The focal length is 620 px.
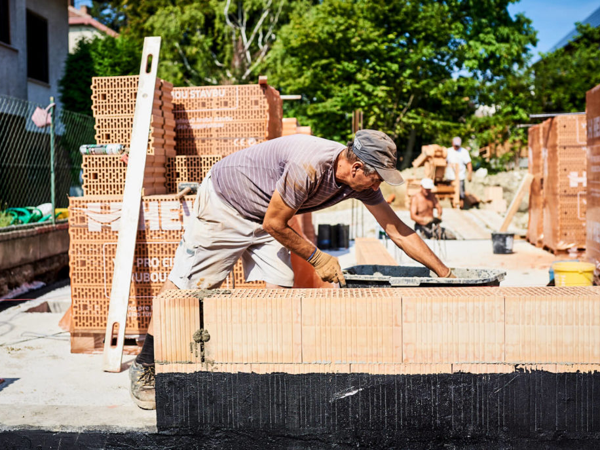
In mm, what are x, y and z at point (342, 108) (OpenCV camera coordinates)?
(1966, -5423, 28918)

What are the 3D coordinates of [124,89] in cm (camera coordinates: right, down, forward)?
(-158, -123, 565)

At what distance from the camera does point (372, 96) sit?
2845 centimetres

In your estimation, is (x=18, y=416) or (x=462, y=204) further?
(x=462, y=204)

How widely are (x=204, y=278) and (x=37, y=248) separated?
6.16 meters

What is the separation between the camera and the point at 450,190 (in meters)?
19.8

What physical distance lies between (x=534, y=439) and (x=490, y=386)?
0.34 meters

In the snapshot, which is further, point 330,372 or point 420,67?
point 420,67

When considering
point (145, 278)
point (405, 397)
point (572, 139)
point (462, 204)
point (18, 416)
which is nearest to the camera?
point (405, 397)

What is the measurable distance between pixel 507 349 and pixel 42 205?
30.7ft

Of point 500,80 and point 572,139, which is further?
point 500,80

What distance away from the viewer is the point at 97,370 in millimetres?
4872

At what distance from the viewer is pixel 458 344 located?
320 centimetres

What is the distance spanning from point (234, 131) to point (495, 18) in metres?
28.9

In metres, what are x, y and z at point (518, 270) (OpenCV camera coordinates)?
(3.61, 0.76, 10.24)

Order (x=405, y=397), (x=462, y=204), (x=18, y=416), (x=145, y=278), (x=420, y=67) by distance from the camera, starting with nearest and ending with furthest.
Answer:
(x=405, y=397) → (x=18, y=416) → (x=145, y=278) → (x=462, y=204) → (x=420, y=67)

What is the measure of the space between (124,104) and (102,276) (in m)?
1.57

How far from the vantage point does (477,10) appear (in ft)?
102

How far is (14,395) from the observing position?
4287 millimetres

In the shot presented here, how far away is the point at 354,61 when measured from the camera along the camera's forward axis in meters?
28.6

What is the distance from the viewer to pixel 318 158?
11.7 feet

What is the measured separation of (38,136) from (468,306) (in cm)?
966

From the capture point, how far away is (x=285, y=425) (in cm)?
325
